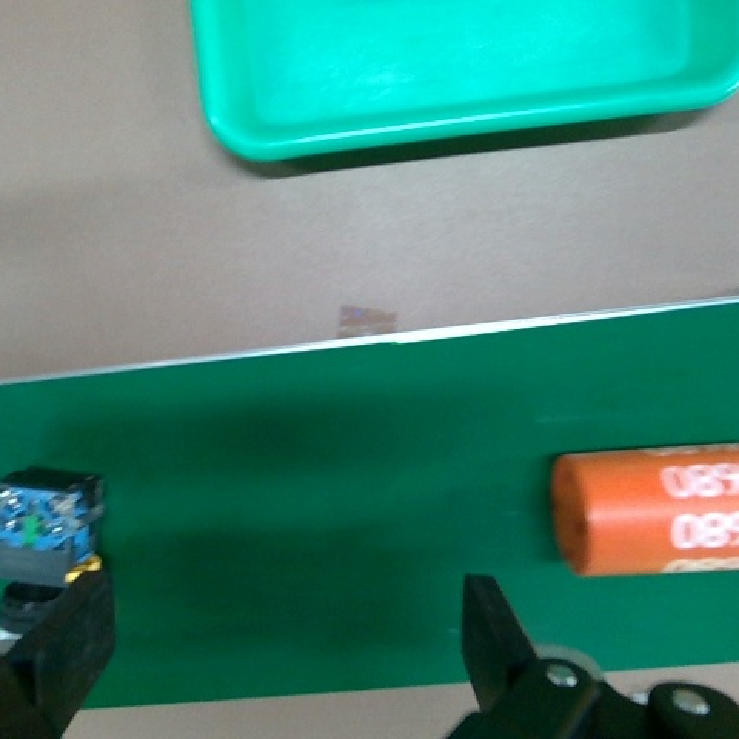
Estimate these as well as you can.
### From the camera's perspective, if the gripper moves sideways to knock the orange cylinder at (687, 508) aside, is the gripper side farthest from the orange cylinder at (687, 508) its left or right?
left

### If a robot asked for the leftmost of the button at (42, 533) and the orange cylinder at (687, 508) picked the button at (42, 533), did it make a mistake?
no

